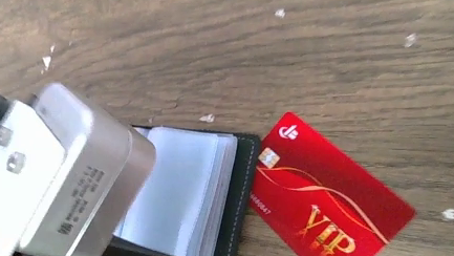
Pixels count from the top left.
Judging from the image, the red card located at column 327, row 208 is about 0.084 m long.
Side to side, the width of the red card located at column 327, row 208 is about 0.053 m.
